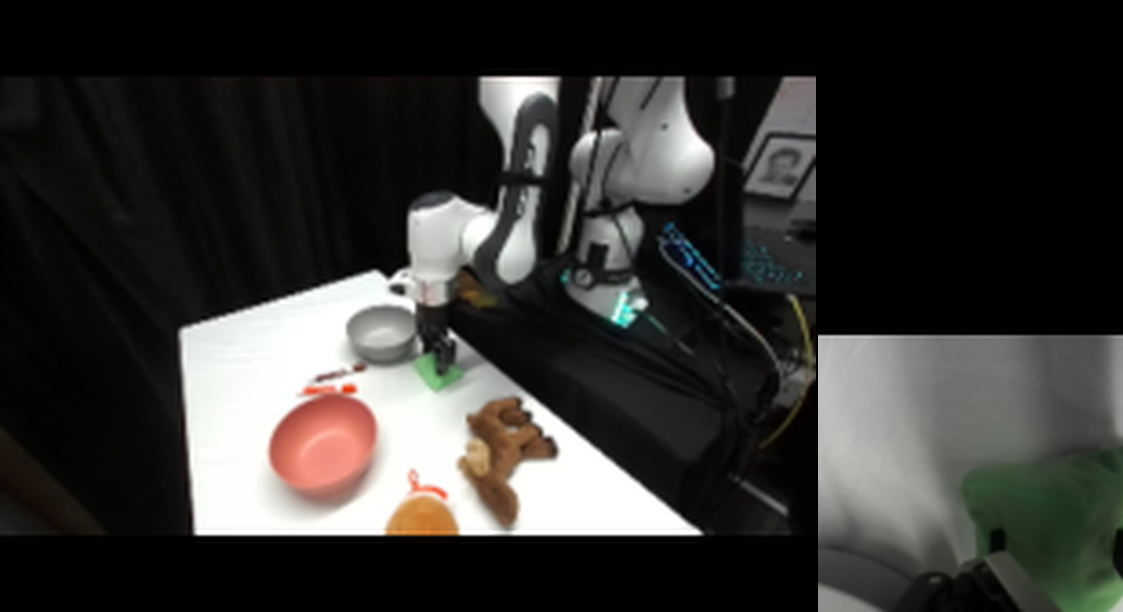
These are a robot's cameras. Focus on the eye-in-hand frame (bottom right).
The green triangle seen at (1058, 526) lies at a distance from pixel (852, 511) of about 11.7 centimeters.
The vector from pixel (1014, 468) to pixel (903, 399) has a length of 6.8 centimeters.
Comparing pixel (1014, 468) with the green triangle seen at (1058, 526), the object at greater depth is pixel (1014, 468).
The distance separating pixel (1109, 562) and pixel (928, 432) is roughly 11.2 centimeters.
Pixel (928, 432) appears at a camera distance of 17.0 centimeters.
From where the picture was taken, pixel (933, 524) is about 17.8 centimeters away.
